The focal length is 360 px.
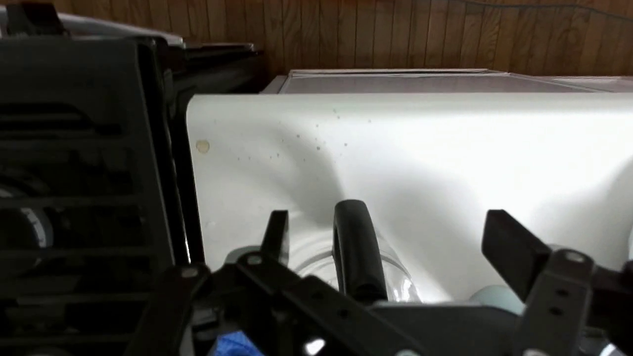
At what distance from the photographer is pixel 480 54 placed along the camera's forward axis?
1184mm

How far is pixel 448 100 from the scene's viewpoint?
340 mm

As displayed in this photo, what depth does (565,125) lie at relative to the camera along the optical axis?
0.33m

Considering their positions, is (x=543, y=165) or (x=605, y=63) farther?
(x=605, y=63)

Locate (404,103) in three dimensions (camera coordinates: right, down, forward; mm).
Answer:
(80, -71, 336)

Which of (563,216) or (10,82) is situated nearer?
(10,82)

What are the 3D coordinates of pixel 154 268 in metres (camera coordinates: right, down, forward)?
(-0.156, 0.083, 0.343)

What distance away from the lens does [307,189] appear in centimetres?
34.7

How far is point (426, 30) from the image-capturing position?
3.803 feet

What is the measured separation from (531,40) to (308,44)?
0.72m

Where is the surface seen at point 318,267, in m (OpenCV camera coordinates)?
(0.000, 0.090, 0.374)

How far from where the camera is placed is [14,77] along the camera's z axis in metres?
0.29

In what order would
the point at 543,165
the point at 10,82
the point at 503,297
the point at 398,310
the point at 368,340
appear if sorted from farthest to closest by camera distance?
1. the point at 503,297
2. the point at 543,165
3. the point at 10,82
4. the point at 398,310
5. the point at 368,340

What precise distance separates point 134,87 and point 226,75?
0.34m

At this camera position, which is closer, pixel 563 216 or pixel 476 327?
pixel 476 327

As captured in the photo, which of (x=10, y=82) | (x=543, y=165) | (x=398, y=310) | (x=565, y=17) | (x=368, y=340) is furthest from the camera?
(x=565, y=17)

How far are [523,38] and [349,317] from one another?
1354 millimetres

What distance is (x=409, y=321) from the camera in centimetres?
9.0

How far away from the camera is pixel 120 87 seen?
0.30 meters

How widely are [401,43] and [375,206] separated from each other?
3.175 ft

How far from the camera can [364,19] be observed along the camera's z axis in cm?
115.1

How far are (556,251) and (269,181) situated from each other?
0.26m

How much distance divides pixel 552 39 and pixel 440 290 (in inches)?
45.05
